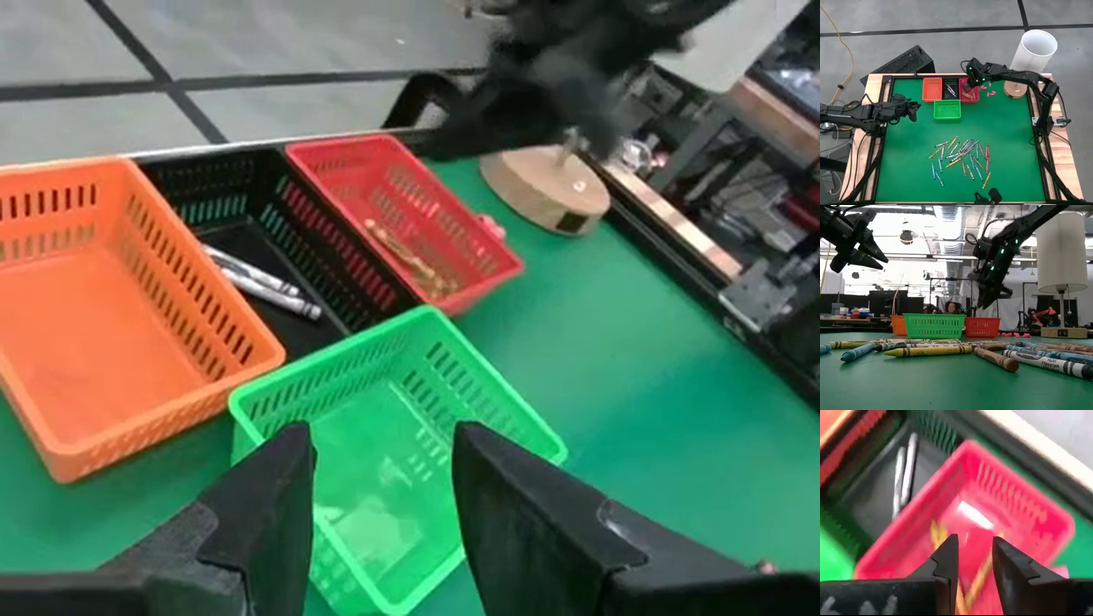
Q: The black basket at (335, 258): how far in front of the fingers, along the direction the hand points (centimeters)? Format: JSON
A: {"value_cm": 29.0}
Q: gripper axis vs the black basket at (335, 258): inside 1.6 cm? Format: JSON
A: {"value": false}
